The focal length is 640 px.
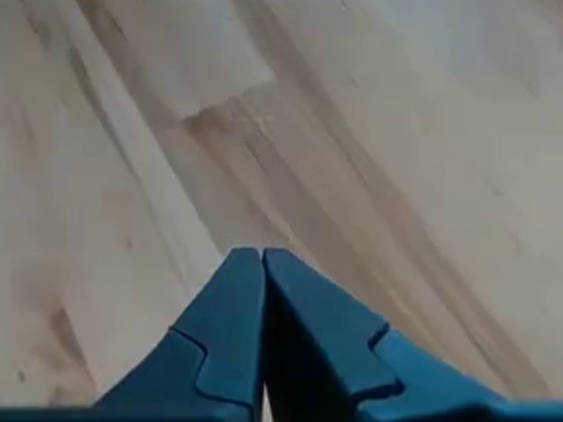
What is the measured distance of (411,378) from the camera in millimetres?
67

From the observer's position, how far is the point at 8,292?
16.8 cm

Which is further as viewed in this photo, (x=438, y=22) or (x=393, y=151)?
(x=438, y=22)

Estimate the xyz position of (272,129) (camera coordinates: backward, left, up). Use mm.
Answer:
(-194, 3, 25)

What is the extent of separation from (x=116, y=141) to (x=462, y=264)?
4.16 inches

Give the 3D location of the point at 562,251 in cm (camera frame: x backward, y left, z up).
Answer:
(-18.0, -7.4, -1.0)

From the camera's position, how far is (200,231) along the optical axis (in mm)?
178

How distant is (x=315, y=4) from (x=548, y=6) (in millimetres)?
78

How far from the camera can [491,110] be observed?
0.199 meters

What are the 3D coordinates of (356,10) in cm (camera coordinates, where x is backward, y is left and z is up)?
(-21.7, -2.5, 6.9)

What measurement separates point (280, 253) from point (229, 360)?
0.040m

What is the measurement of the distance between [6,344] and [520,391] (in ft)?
0.425

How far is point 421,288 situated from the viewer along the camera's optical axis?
0.570ft

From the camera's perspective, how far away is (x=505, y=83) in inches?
8.05

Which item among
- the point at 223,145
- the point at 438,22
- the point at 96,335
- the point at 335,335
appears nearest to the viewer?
the point at 335,335

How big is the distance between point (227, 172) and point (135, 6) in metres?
0.076

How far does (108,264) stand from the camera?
173 mm

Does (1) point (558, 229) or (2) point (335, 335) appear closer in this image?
(2) point (335, 335)

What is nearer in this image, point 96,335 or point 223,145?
point 96,335

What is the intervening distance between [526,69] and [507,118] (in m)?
0.021

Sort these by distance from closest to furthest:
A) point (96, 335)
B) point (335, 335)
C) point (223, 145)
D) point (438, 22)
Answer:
1. point (335, 335)
2. point (96, 335)
3. point (223, 145)
4. point (438, 22)

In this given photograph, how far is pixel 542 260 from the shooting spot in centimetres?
17.8

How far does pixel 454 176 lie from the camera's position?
189mm
